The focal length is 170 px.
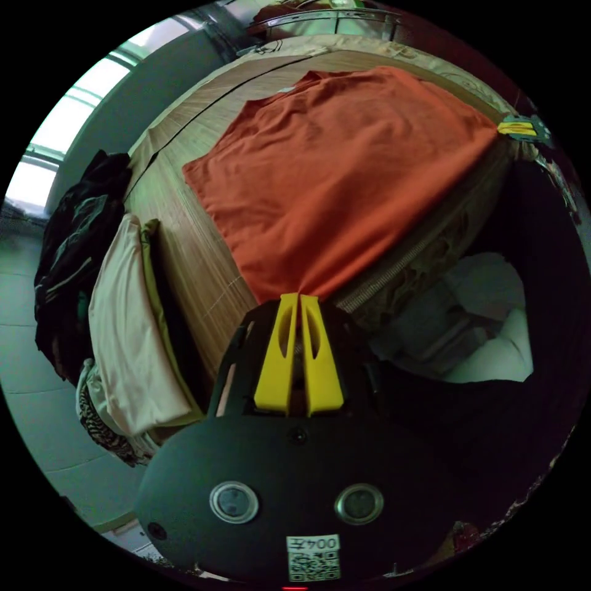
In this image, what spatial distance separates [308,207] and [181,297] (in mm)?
288

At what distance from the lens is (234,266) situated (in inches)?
10.40

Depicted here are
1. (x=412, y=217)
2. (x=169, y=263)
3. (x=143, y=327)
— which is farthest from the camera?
(x=169, y=263)

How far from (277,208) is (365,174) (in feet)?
0.459

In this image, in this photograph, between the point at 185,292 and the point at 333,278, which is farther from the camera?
the point at 185,292

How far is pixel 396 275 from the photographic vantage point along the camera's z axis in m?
0.205

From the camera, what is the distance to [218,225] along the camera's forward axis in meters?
0.261

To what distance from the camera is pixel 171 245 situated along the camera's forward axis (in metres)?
0.325

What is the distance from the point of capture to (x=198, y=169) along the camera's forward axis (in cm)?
29.0

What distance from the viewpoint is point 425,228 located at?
0.609 ft

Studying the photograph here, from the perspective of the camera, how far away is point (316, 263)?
213 millimetres

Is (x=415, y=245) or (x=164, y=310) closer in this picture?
(x=415, y=245)

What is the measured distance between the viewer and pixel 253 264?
22.7 cm

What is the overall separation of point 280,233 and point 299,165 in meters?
0.127

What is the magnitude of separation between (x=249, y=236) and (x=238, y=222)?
3.6 cm

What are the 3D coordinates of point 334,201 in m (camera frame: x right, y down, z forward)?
(0.050, -0.135, 0.209)

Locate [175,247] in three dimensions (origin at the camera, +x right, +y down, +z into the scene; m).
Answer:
(-0.272, -0.120, 0.320)

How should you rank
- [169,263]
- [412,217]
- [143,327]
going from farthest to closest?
1. [169,263]
2. [143,327]
3. [412,217]

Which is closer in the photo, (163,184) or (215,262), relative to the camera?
(215,262)

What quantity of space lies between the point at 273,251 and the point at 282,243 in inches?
0.68

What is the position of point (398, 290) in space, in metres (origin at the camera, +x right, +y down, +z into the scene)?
(0.141, -0.015, 0.217)

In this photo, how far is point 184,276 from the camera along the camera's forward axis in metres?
0.302

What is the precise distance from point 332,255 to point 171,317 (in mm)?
303
